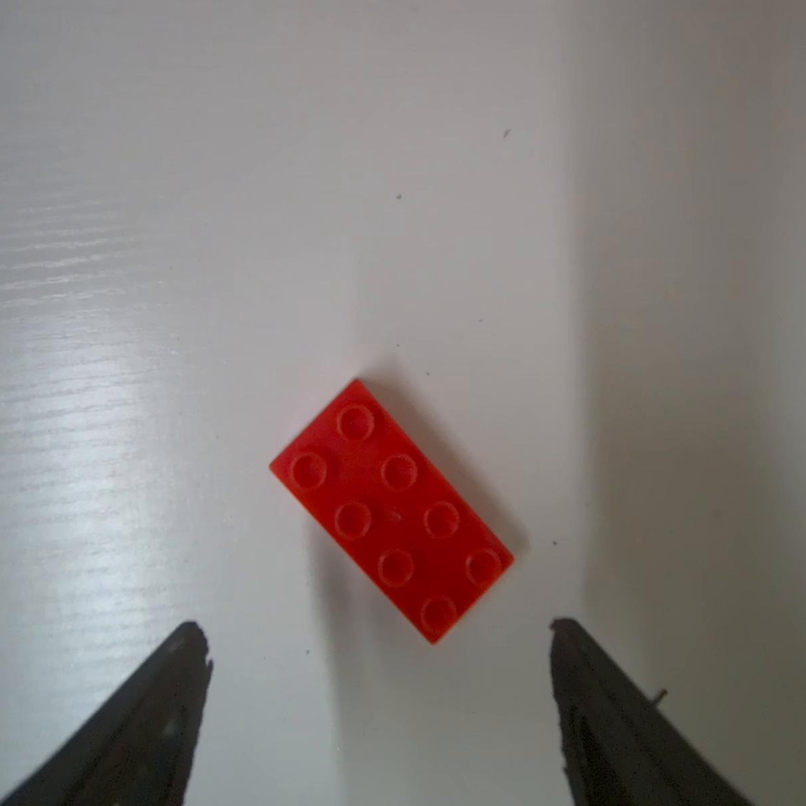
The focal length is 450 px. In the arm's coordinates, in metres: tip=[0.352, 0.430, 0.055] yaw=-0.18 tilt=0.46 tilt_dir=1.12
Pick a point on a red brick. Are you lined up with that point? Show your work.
Red brick: pixel (392, 509)
Where the gripper would land: (353, 572)
Gap right in the image ≈ 0.008 m
Gap up in the image ≈ 0.024 m
Image right, in the arm's axes = (cos(yaw), sin(yaw)) = (cos(-0.18), sin(-0.18)) = (0.984, -0.179)
Image up, in the arm's axes = (-sin(yaw), cos(yaw)) = (0.179, 0.984)
Move = gap right × image right + gap up × image up = 0.008 × (0.984, -0.179) + 0.024 × (0.179, 0.984) = (0.012, 0.022) m
Target = tip + move = (0.352, 0.430) + (0.012, 0.022) = (0.364, 0.452) m
Distance to move = √(0.012² + 0.022²) = 0.025 m
Lined up (within 0.02 m)? 0.025 ≥ 0.02, so no
